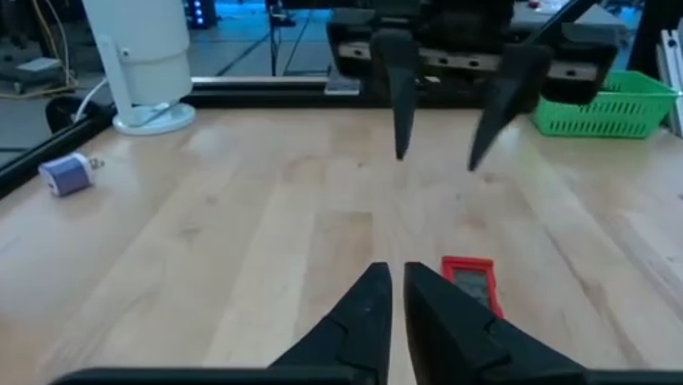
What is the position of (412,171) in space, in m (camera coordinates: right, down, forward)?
(0.073, -0.021, 0.437)

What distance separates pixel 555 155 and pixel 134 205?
43.2 centimetres

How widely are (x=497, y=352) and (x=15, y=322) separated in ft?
1.01

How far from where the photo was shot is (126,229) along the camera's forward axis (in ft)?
1.16

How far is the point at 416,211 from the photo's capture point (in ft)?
1.21

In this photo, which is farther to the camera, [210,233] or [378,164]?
[378,164]

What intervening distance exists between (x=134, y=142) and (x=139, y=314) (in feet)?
1.01

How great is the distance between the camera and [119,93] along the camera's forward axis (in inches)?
20.30

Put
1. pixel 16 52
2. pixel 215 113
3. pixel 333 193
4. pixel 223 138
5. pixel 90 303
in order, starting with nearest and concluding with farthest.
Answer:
1. pixel 90 303
2. pixel 333 193
3. pixel 223 138
4. pixel 215 113
5. pixel 16 52

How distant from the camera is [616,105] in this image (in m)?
0.48

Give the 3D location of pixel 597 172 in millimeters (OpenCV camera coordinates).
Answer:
(260, -20, 425)

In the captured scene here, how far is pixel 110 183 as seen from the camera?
429 millimetres

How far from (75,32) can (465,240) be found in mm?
4442

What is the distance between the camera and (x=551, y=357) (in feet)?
0.19

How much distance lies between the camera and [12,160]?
0.43 meters

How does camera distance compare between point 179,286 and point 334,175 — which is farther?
point 334,175

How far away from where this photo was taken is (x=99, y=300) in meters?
0.28

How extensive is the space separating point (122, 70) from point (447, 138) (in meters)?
0.39

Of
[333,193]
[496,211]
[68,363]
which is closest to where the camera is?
[68,363]

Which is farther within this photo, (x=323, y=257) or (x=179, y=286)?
(x=323, y=257)

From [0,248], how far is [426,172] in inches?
14.51

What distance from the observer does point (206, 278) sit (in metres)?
0.30

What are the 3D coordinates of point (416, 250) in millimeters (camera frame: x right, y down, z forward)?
(57, 44, 321)
